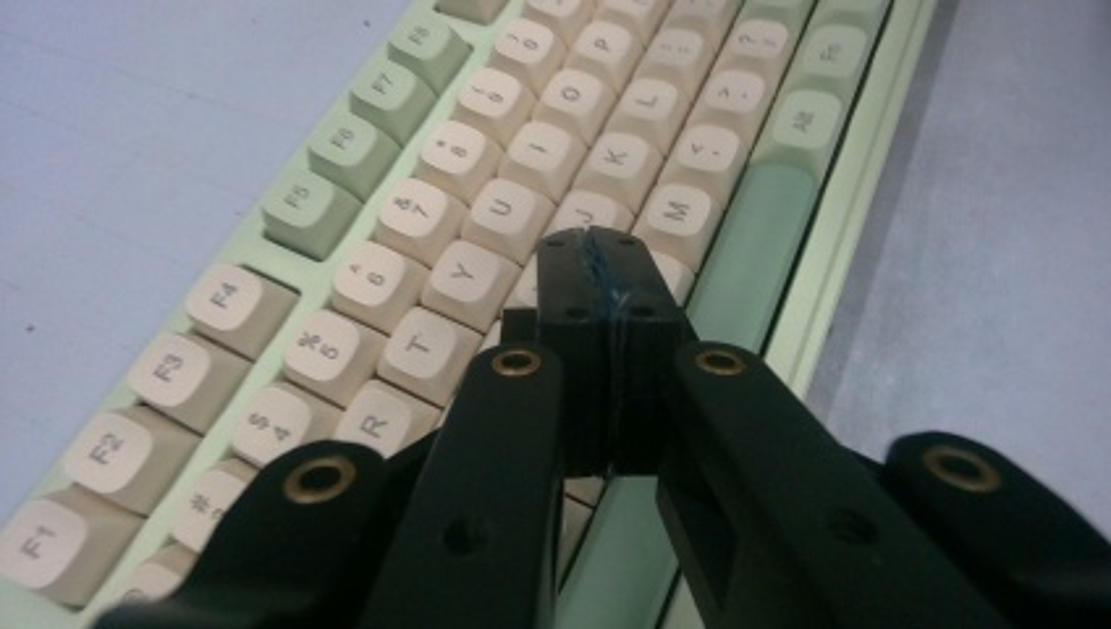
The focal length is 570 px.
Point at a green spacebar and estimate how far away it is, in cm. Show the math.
Position in the image: (745, 271)
Opposite edges: (716, 240), (789, 268)
Size in pixels = √((789 − 716)² + (268 − 240)²) = 78 px
Real size ≈ 1.7 cm
Depth = focal length × real size / size in pixels = 570 × 1.7 / 78 = 12.4 cm
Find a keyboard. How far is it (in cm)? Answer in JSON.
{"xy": [679, 121], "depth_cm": 14.3}
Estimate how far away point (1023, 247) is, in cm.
14.4
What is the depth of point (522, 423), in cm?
6.6
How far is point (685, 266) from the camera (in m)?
0.125
